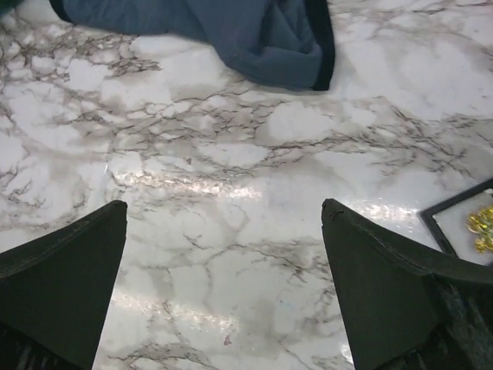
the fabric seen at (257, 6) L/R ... right
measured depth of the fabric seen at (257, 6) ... 13.3 in
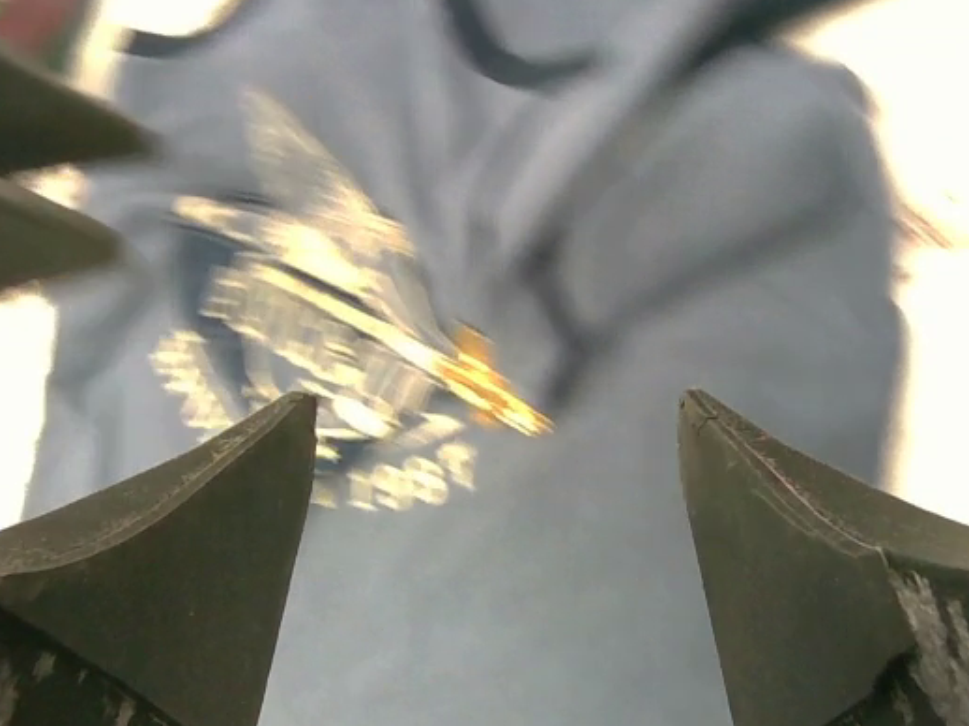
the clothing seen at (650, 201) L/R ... right
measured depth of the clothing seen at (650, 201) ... 9.2 in
